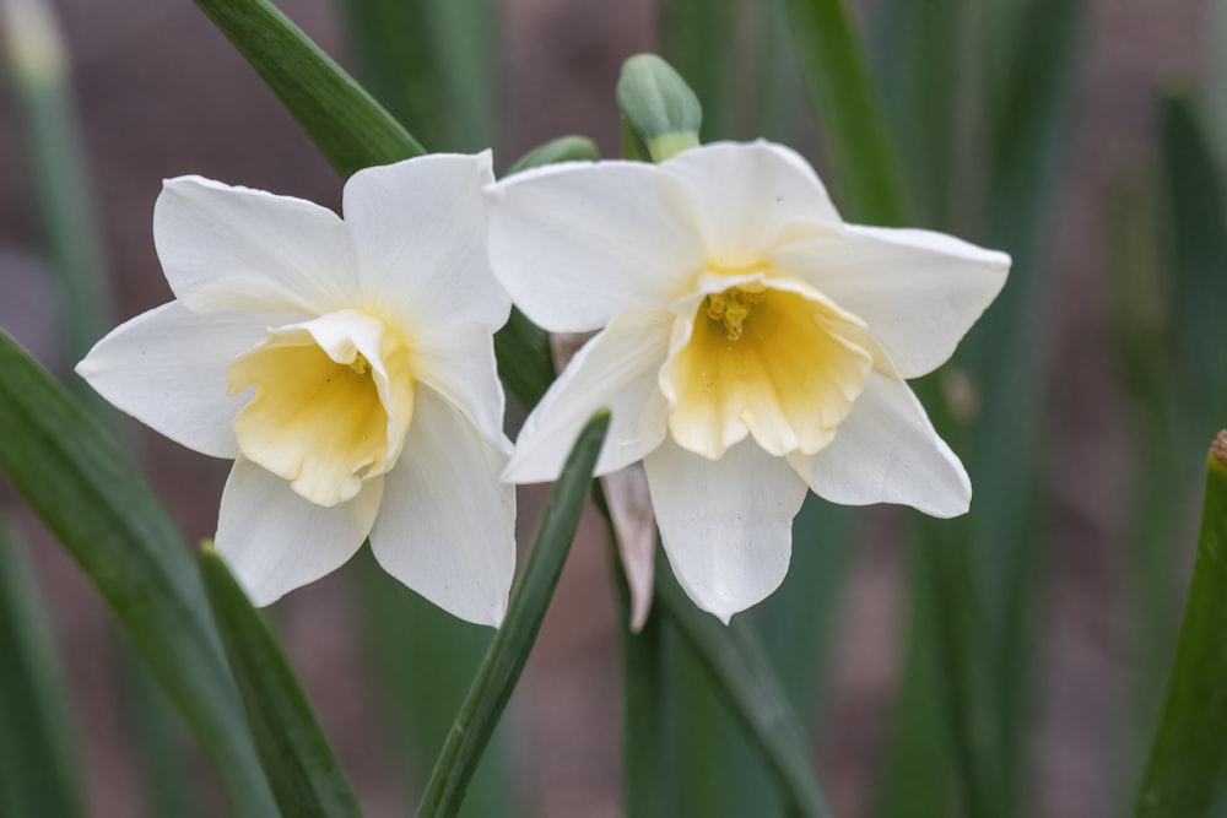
What's the z-distance of the point at [330, 481] from the camera, in inches? -> About 10.5 inches
The white petal seen at [449, 516] is how far from the camera, in inches? -> About 10.5 inches
How far is the flower center seen at [763, 370] from where the picture was taken, in inches? -> About 11.0 inches
Tell me the distance from the viewpoint to the green flower bud seen at [657, 109]. Give it in inches. -> About 10.3 inches
Quick one: depth of the point at [448, 476], in inches? -> About 10.5 inches
